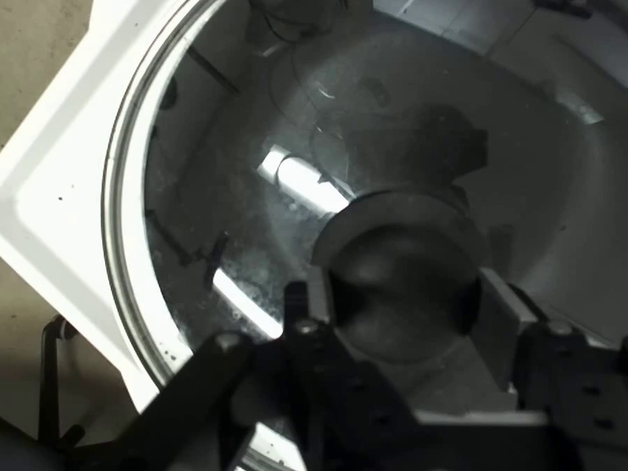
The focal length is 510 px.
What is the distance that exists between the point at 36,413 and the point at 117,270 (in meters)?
1.41

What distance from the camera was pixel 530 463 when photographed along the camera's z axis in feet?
0.29

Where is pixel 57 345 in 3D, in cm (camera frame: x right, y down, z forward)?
(-65.3, 28.1, 129.3)

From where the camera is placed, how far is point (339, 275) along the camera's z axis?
16.3 cm

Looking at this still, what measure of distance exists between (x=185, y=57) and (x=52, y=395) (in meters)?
1.23

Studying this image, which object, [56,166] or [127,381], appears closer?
[56,166]

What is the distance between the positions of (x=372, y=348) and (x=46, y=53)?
1.18 metres

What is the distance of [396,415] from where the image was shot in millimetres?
89

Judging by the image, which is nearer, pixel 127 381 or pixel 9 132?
pixel 127 381

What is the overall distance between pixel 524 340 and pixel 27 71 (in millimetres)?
1249

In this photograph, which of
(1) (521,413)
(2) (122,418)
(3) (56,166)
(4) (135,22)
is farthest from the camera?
(2) (122,418)

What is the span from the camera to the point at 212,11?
202 mm

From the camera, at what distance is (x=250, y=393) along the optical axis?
0.368 feet

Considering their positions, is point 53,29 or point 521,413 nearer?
point 521,413

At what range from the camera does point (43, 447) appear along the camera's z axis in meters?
0.98

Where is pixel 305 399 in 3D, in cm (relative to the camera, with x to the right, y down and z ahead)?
(-0.2, 3.4, 10.6)

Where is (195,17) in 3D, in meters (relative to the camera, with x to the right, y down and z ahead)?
(-0.047, -0.086, 0.203)

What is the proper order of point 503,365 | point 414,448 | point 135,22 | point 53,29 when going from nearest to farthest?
1. point 414,448
2. point 503,365
3. point 135,22
4. point 53,29

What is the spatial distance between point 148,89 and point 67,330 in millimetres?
1200

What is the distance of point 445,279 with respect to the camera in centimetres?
16.0

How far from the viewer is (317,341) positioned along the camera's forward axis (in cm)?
12.0

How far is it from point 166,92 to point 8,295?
1.30m

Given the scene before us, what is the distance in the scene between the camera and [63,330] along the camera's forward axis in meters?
1.24
